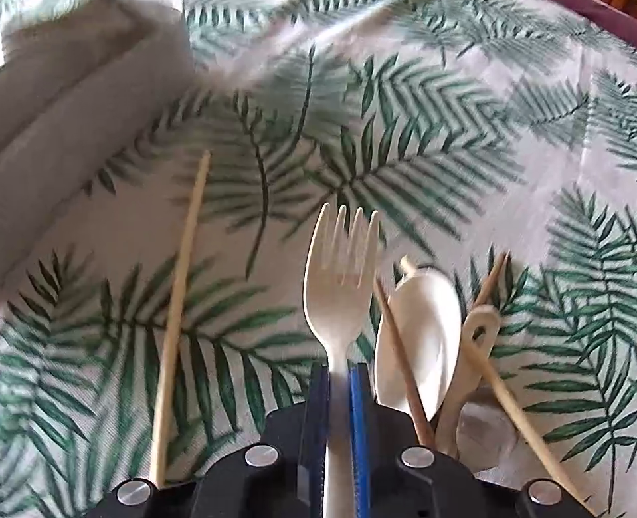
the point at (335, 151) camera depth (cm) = 21.9
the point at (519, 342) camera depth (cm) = 16.9
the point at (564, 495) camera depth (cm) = 5.7
